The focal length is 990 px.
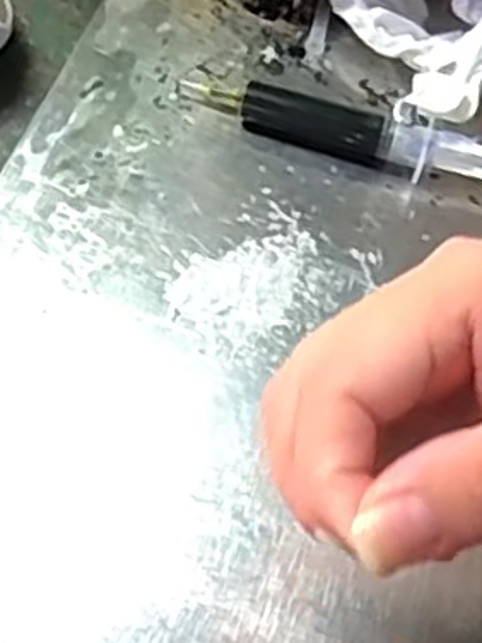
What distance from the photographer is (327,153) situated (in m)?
0.40

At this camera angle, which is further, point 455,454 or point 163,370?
point 163,370

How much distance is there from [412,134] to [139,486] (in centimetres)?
17.5

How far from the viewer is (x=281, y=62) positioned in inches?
16.77

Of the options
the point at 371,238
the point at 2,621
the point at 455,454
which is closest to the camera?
the point at 455,454

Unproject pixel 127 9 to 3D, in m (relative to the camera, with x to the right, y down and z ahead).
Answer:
(-0.050, -0.137, 0.431)

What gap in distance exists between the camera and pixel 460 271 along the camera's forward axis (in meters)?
0.21

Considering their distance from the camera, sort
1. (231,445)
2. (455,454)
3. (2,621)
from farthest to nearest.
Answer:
1. (231,445)
2. (2,621)
3. (455,454)

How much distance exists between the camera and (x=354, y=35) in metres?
0.42

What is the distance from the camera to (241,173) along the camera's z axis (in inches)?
15.61

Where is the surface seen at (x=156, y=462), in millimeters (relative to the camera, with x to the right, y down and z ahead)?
(-29, 48, 333)

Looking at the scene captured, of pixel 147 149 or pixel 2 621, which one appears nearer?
pixel 2 621

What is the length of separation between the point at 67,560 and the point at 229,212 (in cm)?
14.8

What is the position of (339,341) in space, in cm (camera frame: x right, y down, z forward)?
(2.2, 0.4, 21.8)

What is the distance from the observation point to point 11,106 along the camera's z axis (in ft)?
1.43

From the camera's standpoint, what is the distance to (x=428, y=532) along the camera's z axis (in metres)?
0.20

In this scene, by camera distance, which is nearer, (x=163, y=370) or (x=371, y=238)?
(x=163, y=370)

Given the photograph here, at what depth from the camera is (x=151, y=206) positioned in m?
0.39

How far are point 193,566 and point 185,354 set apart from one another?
7.7 centimetres

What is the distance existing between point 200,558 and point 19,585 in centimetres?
5.8

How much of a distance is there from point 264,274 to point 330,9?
13.1 centimetres

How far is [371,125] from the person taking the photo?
393 mm

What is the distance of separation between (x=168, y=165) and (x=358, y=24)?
0.10m
